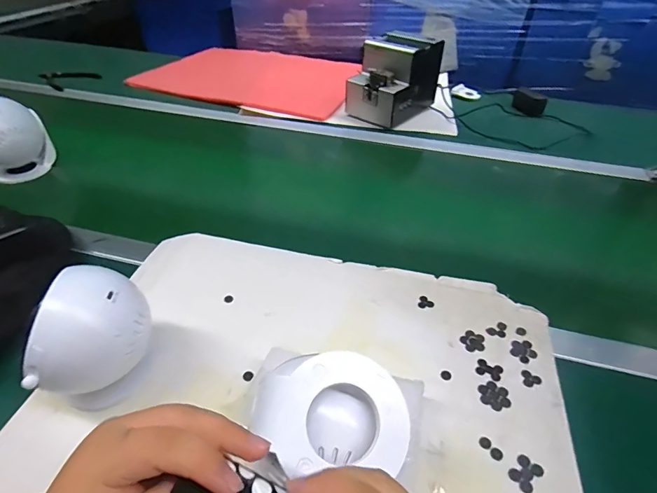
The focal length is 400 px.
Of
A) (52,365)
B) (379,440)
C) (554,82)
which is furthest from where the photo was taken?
(554,82)

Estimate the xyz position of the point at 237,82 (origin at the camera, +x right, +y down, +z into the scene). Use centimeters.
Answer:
(-25.8, -46.8, 113.1)

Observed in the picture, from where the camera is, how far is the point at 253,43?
1.22 m

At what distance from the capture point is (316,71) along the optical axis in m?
1.16

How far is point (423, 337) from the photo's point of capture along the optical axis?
442 millimetres

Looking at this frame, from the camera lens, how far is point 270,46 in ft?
3.97

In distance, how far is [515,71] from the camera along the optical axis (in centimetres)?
110.0

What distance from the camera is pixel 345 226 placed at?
1276 mm

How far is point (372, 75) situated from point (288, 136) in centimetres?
36.8

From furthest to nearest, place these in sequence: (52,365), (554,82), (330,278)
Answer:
(554,82) > (330,278) > (52,365)

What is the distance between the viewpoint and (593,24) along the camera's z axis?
38.93 inches

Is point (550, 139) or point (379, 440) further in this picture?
point (550, 139)

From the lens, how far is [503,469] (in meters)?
0.34

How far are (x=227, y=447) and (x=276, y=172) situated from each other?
102.8cm

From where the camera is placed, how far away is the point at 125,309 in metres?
0.33

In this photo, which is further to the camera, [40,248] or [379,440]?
[40,248]

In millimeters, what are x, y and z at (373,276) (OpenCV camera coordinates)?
(57, 38, 501)

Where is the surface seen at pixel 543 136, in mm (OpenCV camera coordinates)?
(462, -236, 851)

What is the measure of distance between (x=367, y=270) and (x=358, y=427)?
0.26m

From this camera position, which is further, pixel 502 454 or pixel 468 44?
pixel 468 44

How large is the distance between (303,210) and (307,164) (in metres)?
0.14

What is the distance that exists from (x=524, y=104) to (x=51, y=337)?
3.389ft

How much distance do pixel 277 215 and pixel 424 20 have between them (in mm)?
667
